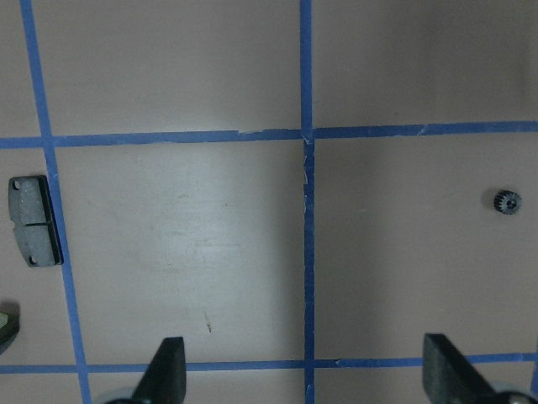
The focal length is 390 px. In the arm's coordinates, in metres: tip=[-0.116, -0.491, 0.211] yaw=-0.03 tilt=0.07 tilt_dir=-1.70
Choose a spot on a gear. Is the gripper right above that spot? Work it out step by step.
Gear: at (507, 202)
Where the gripper would land: (287, 220)
Offset right in the picture: about 0.208 m
Offset up in the picture: about 0.014 m
Picture right, in the arm's axes = (cos(yaw), sin(yaw)) = (cos(-0.03), sin(-0.03)) = (1.000, -0.030)
Picture up, in the arm's axes = (-sin(yaw), cos(yaw)) = (0.030, 1.000)
Move = offset right * picture right + offset up * picture up = 0.208 * (1.000, -0.030) + 0.014 * (0.030, 1.000) = (0.208, 0.008) m
Goal = tip + move = (-0.116, -0.491) + (0.208, 0.008) = (0.092, -0.483) m
Distance to move = sqrt(0.208^2 + 0.008^2) = 0.208 m
Lined up (within 0.02 m)? 0.208 >= 0.02, so no
